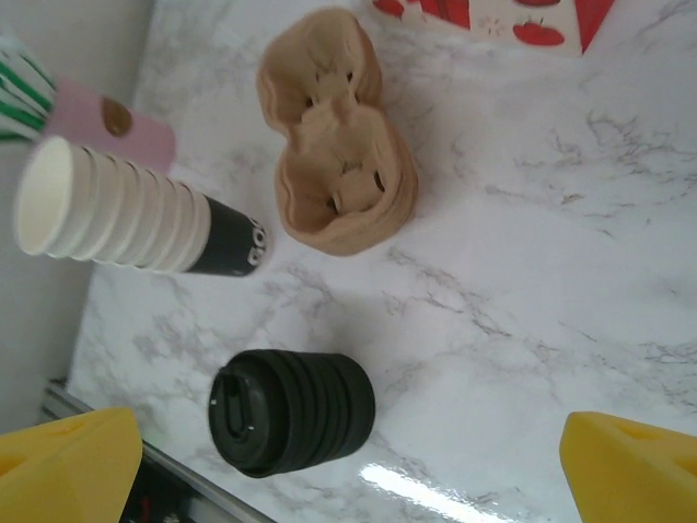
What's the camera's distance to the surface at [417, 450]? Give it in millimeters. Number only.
333
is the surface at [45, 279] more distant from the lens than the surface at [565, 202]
Yes
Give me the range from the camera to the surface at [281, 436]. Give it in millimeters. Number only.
283
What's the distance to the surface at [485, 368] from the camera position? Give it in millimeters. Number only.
315
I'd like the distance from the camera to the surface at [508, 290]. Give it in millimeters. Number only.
316
